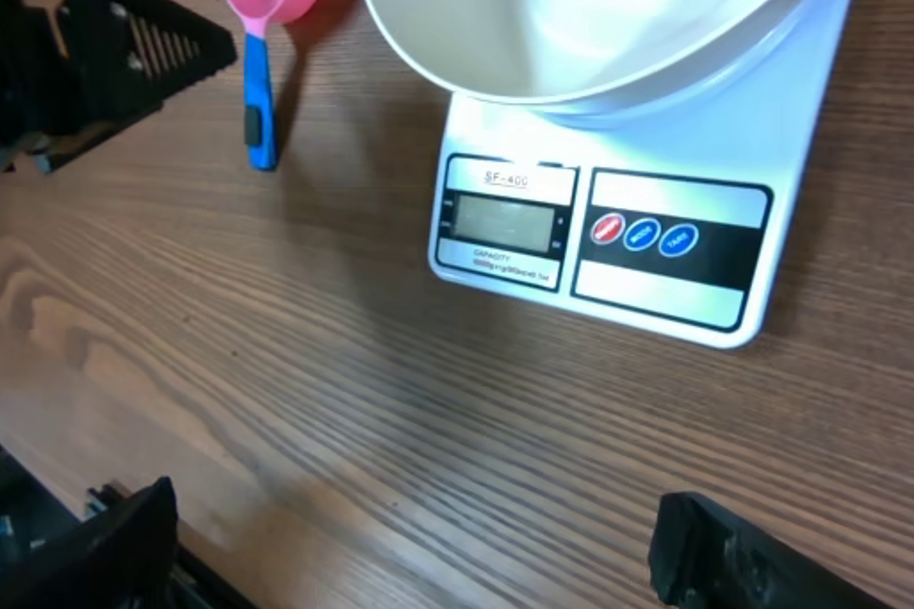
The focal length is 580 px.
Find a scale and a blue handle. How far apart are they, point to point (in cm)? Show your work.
Scale: pixel (617, 225), depth ≈ 23.7 cm
Blue handle: pixel (257, 66), depth ≈ 36.0 cm
Difference in the image plane ≈ 21.8 cm
Depth difference = 36.0 − 23.7 = 12.3 cm
Total distance = √(difference in the image plane² + depth difference²) = √(21.8² + 12.3²) = 25.0 cm
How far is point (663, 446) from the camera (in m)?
0.247
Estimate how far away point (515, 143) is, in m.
0.259
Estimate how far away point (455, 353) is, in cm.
30.6
